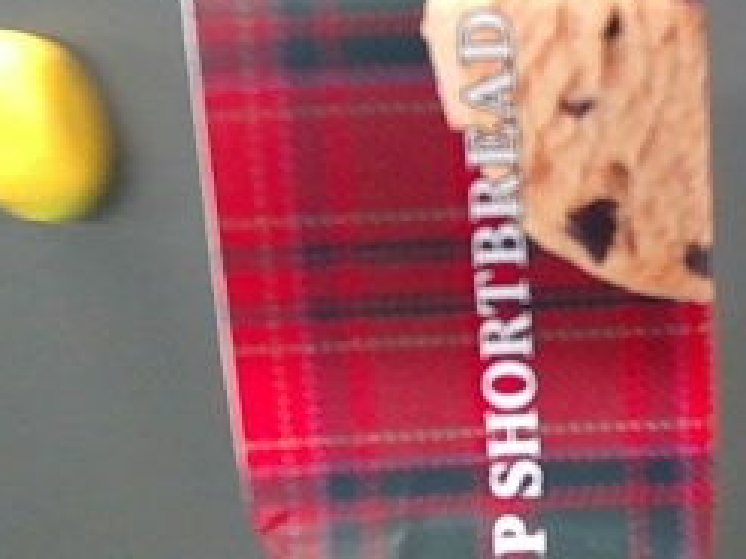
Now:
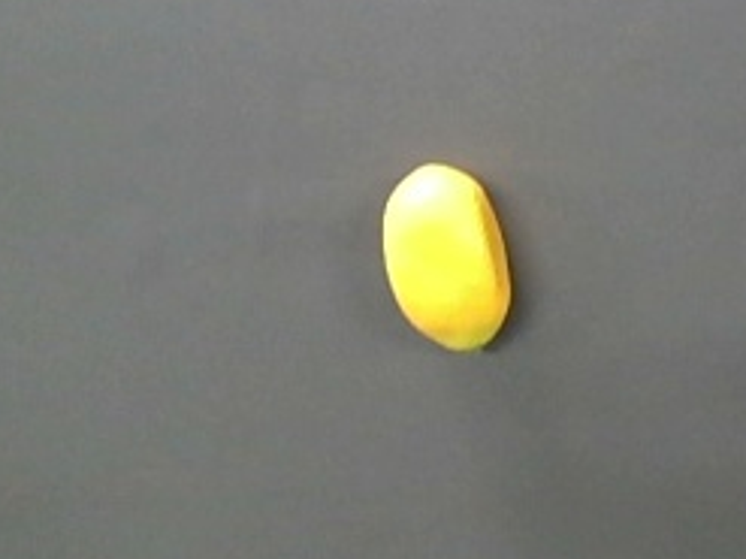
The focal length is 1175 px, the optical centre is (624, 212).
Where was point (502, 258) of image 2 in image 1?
[80, 130]
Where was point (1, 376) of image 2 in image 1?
out of view
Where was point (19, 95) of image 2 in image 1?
out of view
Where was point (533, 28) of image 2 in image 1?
out of view
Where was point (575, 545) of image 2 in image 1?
[191, 415]
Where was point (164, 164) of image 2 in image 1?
out of view
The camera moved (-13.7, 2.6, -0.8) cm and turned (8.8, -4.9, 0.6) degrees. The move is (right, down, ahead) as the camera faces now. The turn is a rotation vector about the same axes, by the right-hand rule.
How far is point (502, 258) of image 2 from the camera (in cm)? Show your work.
In image 1: (80, 130)
Lens distortion: small
With the camera's turn undone = (80, 130) rotated by (-8.8, 4.9, -0.6) degrees = (197, 316)
Parallax in x = 197 − 502 = -305 px
Pixels from centre = 197 − 624 = -427 px
Depth = (focal length × move right − pixels from centre × move ahead) ÷ parallax = (1175 × (-13.7) − (-427) × (-0.8)) ÷ (-305) = (-16097.5 − 341.6) ÷ (-305) = -16439.1 ÷ (-305) = 53.9 cm
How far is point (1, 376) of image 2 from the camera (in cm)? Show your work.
In image 1: out of view, so can't triangulate
Depth ≈ 57.0 cm
